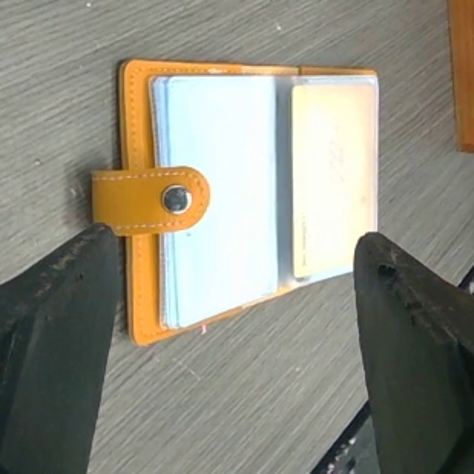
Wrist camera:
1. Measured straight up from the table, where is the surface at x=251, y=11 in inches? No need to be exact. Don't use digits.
Zero inches
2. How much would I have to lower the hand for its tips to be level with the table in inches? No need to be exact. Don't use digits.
Four inches
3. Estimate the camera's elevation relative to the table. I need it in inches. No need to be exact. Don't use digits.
Eight inches
